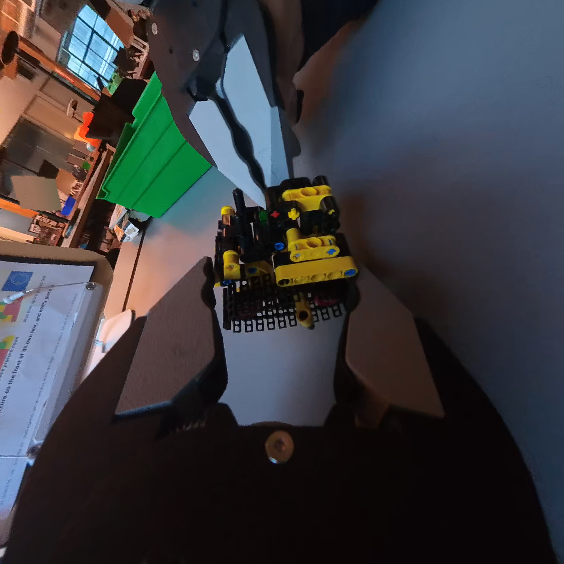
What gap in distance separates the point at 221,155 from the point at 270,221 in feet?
0.279

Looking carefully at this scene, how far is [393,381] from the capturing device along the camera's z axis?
0.067 metres

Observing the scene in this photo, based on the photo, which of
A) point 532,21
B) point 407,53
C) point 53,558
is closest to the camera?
point 53,558

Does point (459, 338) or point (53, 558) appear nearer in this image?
point (53, 558)

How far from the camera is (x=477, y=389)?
0.065 metres

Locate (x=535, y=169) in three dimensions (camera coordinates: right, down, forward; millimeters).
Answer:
(115, -51, 107)

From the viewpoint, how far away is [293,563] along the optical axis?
0.120ft

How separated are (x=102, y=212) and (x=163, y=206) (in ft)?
5.706

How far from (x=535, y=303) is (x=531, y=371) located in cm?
2.6

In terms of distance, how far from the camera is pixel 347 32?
0.241 meters

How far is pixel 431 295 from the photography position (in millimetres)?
119

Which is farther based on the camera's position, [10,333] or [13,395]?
[10,333]

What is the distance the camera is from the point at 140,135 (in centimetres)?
32.0

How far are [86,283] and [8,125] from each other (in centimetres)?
735.3

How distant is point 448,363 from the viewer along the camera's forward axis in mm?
72

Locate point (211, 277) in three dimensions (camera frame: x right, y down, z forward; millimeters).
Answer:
(-37, -3, 123)

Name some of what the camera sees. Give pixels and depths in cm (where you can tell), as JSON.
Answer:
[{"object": "grey table", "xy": [457, 152], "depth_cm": 13.2}, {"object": "clear stand", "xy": [45, 335]}, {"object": "green bin", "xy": [152, 158], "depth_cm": 35.2}]

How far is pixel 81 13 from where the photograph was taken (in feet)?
14.713
